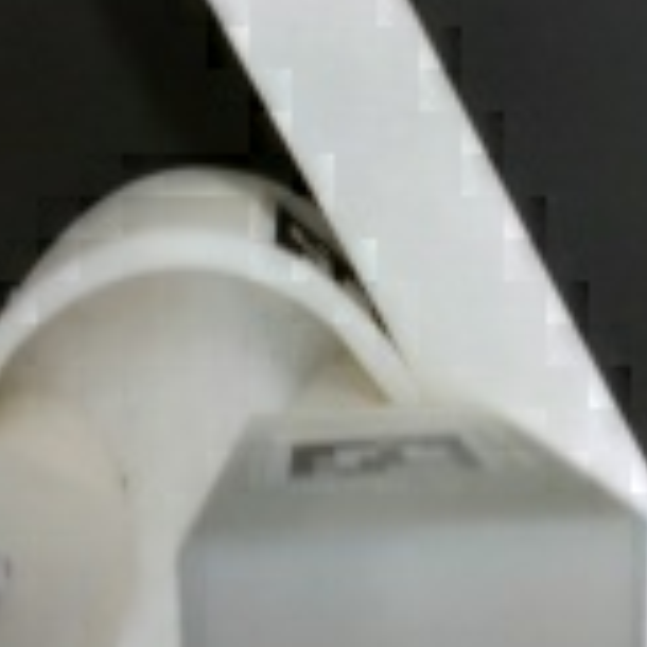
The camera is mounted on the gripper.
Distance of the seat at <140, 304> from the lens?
5.7 in
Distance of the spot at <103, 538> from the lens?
5.2 in
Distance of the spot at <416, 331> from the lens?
5.0 in
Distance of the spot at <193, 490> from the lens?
6.0 in
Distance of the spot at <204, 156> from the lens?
6.0 in
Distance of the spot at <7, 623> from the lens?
4.0 in
